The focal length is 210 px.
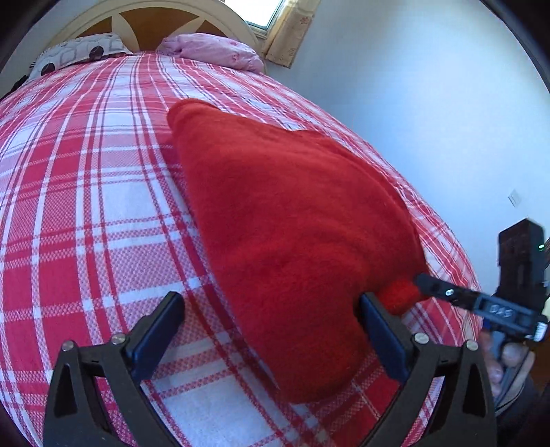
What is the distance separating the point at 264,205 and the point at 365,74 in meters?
1.99

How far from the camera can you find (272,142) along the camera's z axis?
16.7 centimetres

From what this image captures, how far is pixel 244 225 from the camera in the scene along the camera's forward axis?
0.11 meters

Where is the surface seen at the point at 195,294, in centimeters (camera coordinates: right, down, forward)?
(-4.5, 3.6, 11.9)

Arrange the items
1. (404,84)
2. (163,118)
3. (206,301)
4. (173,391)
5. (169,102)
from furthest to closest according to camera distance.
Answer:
1. (404,84)
2. (169,102)
3. (163,118)
4. (206,301)
5. (173,391)

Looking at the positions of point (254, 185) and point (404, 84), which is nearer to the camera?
point (254, 185)

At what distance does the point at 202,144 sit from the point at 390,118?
1705 millimetres

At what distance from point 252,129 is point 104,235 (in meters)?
0.15

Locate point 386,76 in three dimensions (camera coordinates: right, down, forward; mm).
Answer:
(966, -1286, 1143)

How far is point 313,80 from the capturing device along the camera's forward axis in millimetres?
1693

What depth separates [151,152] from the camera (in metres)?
0.18

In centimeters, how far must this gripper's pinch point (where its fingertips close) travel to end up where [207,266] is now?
4.2

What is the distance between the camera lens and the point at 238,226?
0.11m

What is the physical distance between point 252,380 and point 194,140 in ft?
0.56

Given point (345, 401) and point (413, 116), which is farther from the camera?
point (413, 116)

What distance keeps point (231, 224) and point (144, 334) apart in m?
0.07

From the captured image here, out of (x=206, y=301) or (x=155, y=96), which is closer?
(x=206, y=301)

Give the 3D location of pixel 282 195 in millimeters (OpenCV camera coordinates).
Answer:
(8, -22, 118)

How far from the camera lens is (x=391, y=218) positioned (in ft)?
0.47

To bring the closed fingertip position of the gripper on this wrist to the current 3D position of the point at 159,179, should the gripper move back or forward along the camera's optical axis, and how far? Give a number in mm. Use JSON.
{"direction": "forward", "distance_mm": 35}

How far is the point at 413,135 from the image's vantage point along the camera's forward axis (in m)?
1.14

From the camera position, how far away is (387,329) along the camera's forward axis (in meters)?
0.07

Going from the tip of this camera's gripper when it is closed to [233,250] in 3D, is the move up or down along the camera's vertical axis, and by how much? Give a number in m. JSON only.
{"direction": "up", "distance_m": 0.026}

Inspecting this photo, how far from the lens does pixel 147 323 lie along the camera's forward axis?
3.02 inches

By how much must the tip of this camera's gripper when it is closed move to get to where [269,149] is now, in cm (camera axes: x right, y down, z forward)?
(0.1, -9.6, 1.5)

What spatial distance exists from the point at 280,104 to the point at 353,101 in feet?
4.58

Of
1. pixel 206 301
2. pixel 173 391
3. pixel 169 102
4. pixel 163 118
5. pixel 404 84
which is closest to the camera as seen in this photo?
pixel 173 391
